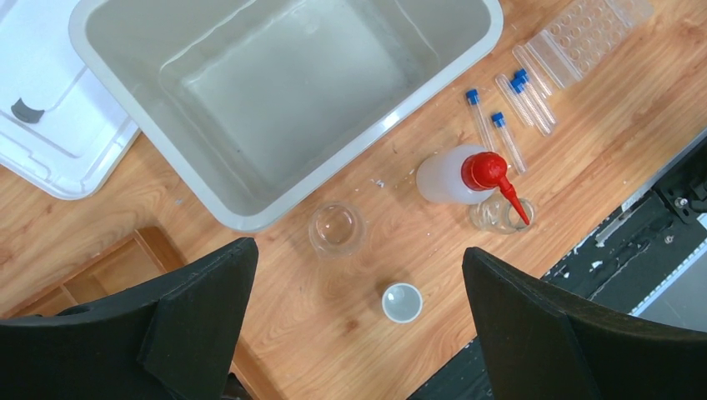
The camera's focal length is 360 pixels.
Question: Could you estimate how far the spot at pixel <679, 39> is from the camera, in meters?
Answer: approx. 0.479 metres

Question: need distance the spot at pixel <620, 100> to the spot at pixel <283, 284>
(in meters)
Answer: approx. 0.494 metres

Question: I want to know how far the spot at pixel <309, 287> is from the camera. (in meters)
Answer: approx. 0.426 metres

